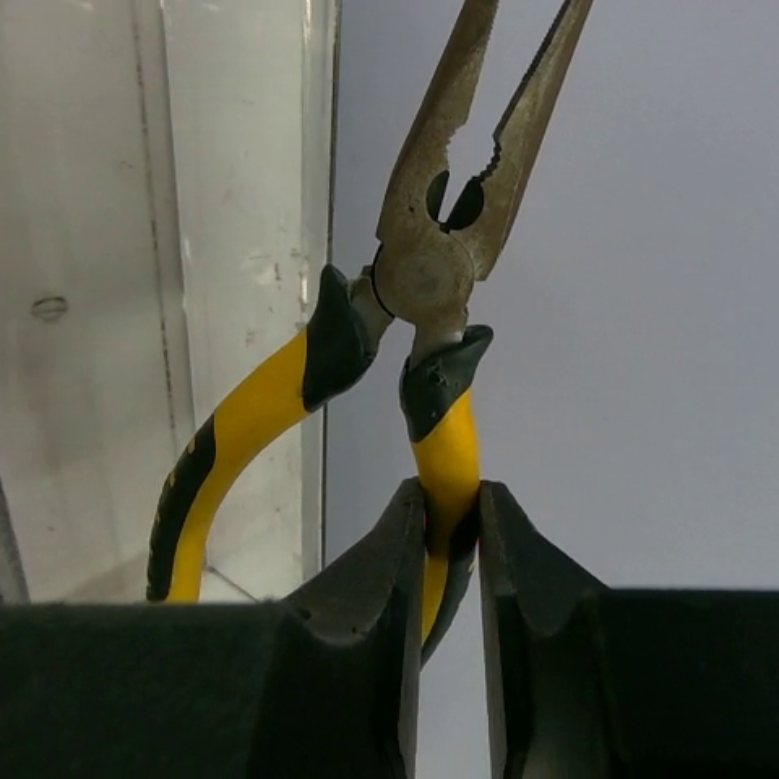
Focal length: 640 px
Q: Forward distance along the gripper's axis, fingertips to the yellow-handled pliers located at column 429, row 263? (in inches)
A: 0.4 in.
